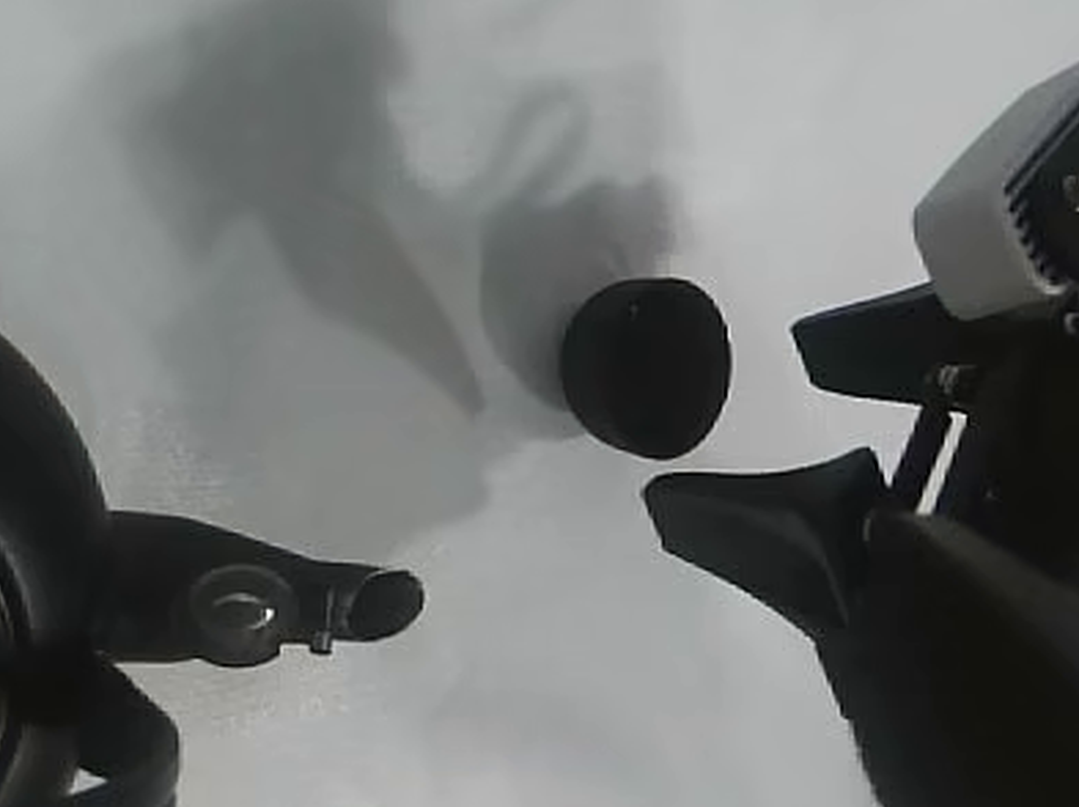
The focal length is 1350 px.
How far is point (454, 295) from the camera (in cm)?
37.5
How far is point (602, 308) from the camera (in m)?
0.387
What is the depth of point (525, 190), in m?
0.388
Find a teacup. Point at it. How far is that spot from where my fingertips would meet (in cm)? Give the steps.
Where the fingertips would meet: at (381, 617), depth ≈ 12.1 cm
Teacup: at (646, 366), depth ≈ 37.8 cm
Ahead = object depth - fingertip depth = 37.8 - 12.1 = 25.7 cm
Right of the fingertips ≈ 7.4 cm
Down from the fingertips ≈ -0.2 cm
Straight-line distance = √(ahead² + right² + down²) = √(25.7² + 7.4² + (-0.2)²) = 26.7 cm
